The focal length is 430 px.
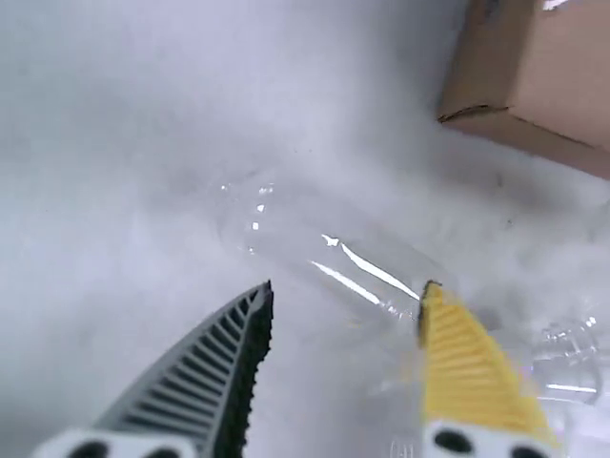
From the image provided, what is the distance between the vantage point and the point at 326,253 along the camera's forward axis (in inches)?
7.41

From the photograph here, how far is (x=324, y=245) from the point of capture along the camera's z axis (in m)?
0.188

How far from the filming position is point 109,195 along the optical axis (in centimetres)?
17.9

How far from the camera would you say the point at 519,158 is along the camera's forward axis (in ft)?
0.622

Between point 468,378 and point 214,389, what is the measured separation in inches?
2.06

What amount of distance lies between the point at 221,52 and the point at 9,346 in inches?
6.05

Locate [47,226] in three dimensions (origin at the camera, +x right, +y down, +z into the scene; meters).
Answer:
(-0.107, -0.001, 0.179)

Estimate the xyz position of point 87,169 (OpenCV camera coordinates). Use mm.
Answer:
(-90, -25, 177)

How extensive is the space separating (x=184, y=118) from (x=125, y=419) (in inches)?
5.07

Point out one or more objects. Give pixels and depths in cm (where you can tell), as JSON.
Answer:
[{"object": "clear bottle", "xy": [324, 259]}, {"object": "table", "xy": [115, 143], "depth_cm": 17.7}]

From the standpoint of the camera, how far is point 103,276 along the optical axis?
184mm

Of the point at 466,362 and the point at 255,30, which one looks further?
the point at 255,30

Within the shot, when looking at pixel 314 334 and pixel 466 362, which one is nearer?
pixel 466 362

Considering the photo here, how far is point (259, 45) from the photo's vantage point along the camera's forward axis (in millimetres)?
177

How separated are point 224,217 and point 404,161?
82 mm

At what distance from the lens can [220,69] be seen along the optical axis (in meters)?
0.176

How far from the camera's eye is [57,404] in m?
0.189
